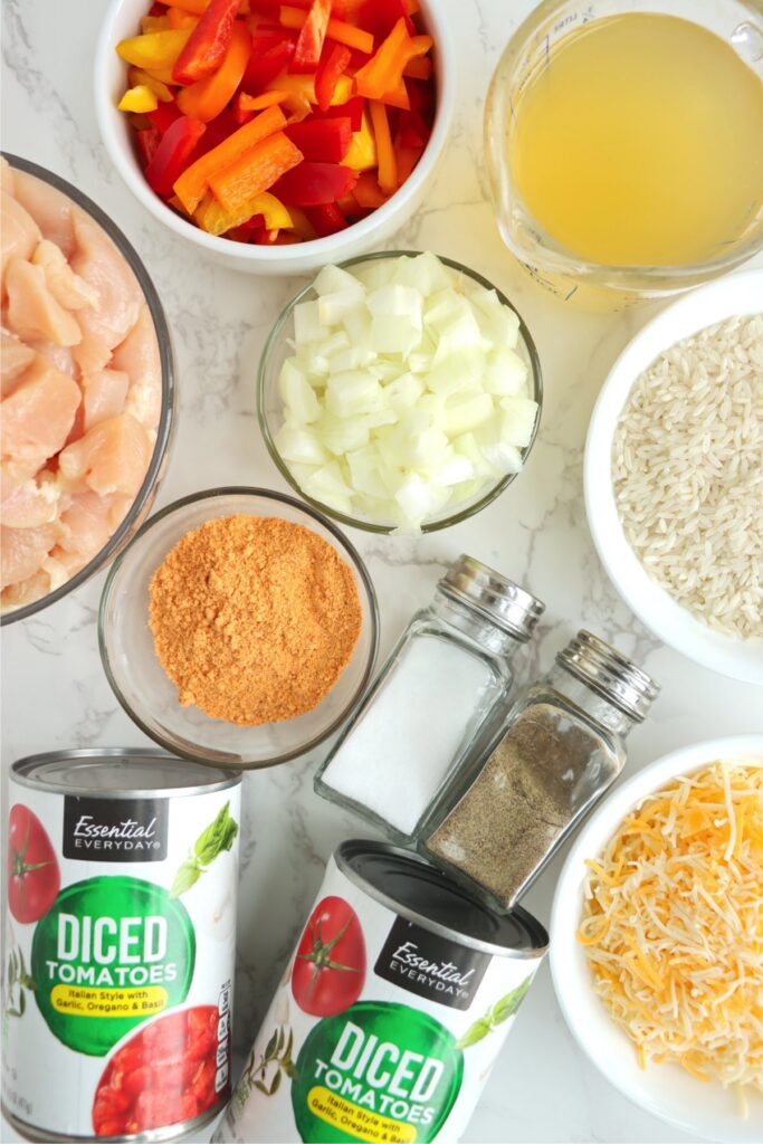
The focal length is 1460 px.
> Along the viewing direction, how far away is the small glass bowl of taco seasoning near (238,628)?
0.482 metres.
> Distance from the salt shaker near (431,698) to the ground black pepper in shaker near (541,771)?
Straight line: 0.044 metres.
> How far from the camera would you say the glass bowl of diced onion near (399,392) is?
Around 0.464 metres.
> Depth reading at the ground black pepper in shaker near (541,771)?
0.475 metres from the camera.
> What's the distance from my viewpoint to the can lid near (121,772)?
Roughly 0.491 metres.
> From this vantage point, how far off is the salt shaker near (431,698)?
The depth is 0.487 metres.
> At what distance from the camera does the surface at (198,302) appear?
Maybe 0.512 metres.
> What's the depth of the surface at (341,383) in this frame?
The camera is 0.465 metres from the surface at (341,383).
